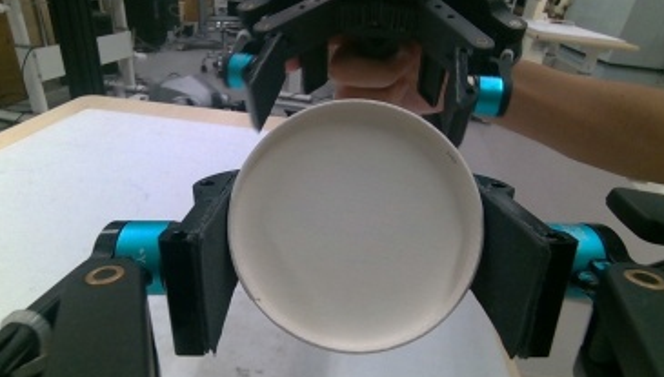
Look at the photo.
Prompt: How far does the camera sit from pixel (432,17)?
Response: Roughly 0.185 m.

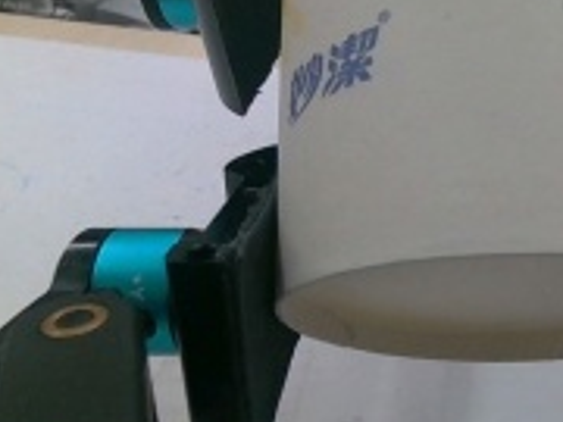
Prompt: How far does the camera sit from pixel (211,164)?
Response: Roughly 0.395 m.

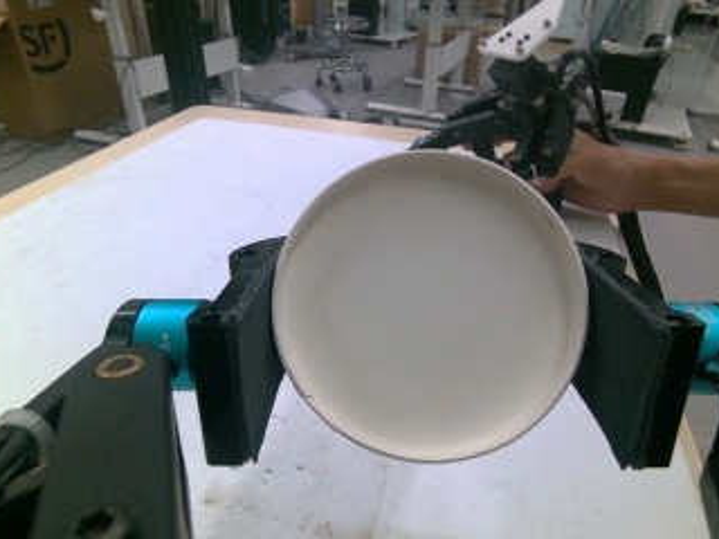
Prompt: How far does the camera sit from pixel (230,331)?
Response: Roughly 0.074 m.

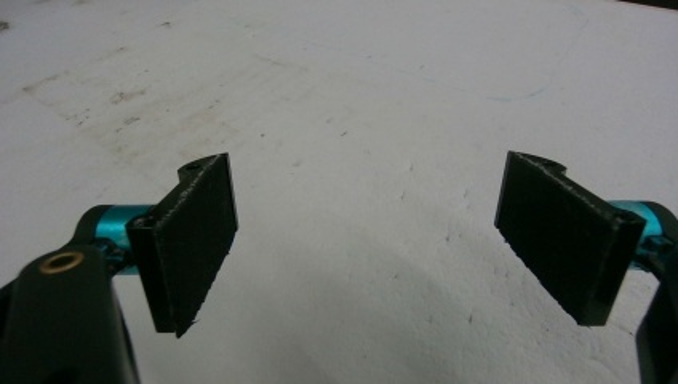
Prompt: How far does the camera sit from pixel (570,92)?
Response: Roughly 0.209 m.

